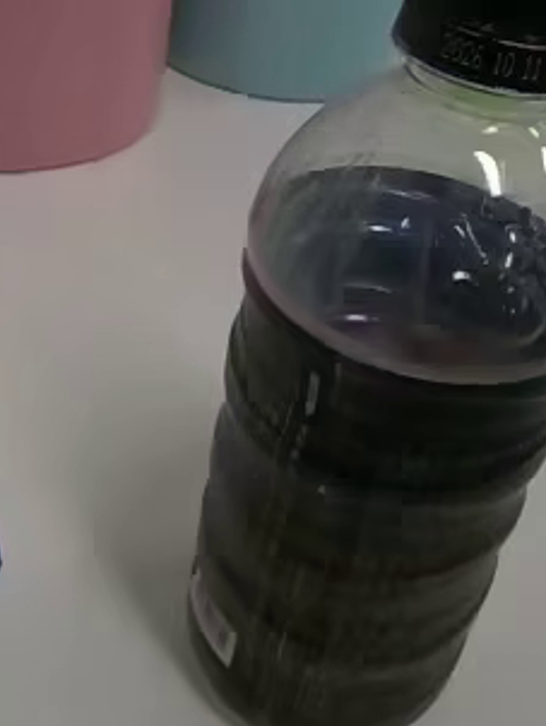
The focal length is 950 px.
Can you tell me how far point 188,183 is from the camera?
1.363 ft

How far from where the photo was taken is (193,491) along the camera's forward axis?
0.29 m

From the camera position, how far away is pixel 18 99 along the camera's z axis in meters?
0.38

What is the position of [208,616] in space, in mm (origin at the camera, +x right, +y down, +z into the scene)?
(-14, 58, 228)

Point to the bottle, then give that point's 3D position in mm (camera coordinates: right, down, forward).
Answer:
[405, 381], at (22, 3, 154)

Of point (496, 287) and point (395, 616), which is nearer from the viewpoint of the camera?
point (496, 287)

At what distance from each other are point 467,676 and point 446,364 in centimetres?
12.6

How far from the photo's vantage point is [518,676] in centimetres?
25.0

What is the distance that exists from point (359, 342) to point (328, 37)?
1.151ft

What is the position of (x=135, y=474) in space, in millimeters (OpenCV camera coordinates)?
(-40, 32, 289)

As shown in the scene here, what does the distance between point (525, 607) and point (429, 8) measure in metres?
0.18

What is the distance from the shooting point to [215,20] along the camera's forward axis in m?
0.46

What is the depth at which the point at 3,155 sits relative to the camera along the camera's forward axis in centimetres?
39.4

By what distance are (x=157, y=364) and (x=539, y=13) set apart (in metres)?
0.22

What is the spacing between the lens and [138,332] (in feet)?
1.11

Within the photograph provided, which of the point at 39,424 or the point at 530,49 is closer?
the point at 530,49

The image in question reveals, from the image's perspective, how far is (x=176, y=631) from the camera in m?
0.25

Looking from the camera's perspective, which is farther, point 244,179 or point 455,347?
point 244,179
